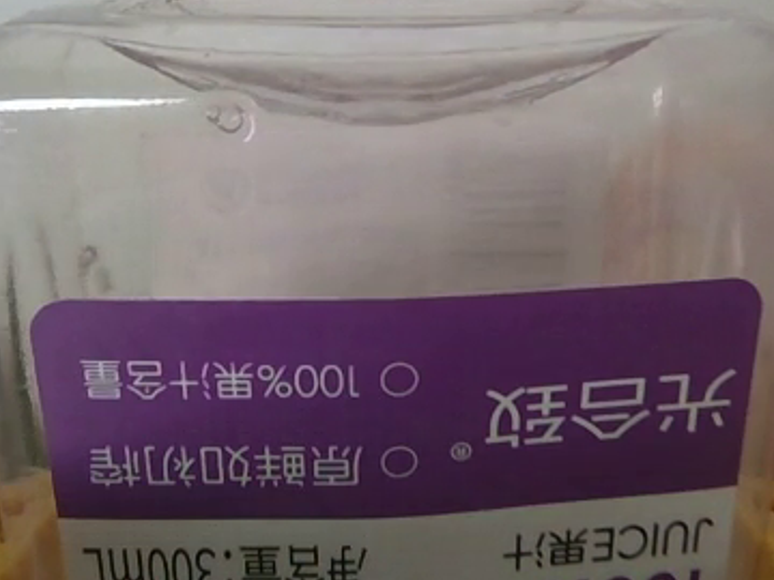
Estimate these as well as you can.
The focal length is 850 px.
Input: The juice bottle at <396, 342>: how do the jaws need to move on all three axes to get there? Reply in plain English.
Output: It's 0.0 centimetres to the left, 3.6 centimetres up and 1.8 centimetres back.
